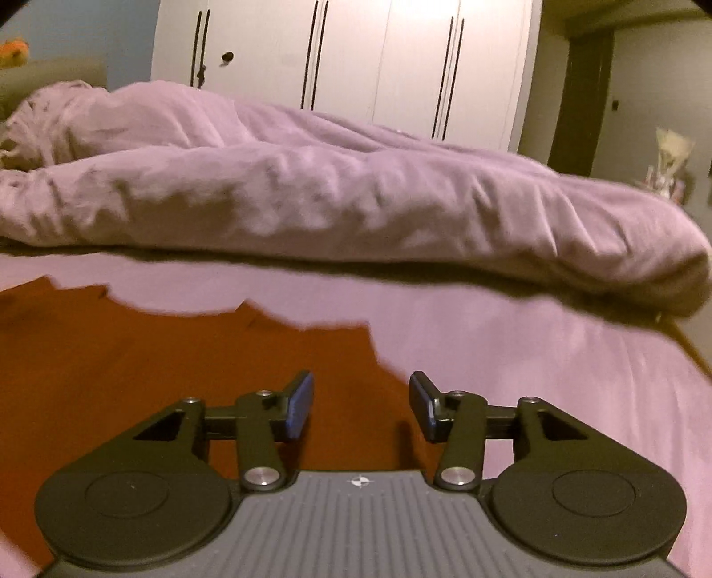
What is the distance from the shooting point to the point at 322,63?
5.090 ft

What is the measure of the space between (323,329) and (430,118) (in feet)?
5.973

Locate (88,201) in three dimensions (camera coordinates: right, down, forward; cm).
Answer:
(-38.1, -14.1, 33.3)

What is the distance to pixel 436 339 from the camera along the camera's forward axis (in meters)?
0.292

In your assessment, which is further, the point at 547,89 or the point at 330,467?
the point at 547,89

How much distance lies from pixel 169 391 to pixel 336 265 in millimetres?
247

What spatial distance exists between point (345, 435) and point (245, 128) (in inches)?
32.67

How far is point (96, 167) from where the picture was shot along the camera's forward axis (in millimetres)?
337

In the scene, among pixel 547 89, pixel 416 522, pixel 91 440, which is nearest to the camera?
pixel 416 522

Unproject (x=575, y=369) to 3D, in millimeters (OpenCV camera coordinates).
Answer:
(203, 64, 264)

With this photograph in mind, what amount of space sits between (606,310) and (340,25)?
1955 mm

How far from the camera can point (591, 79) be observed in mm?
2035

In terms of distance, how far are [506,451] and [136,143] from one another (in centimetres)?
73.4

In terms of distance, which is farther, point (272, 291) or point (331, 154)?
point (331, 154)

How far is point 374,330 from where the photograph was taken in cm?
29.8

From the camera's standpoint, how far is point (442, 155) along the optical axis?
37.8cm

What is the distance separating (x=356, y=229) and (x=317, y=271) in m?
0.065

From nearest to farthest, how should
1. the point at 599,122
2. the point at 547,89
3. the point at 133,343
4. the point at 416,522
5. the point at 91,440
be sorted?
1. the point at 416,522
2. the point at 91,440
3. the point at 133,343
4. the point at 599,122
5. the point at 547,89

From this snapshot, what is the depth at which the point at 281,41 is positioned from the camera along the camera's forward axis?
1.474m

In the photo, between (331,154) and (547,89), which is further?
(547,89)

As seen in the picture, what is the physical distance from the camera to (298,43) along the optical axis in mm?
1482

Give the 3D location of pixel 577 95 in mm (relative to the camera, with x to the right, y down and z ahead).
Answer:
(2188, -2090, 2339)

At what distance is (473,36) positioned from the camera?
1.358 meters
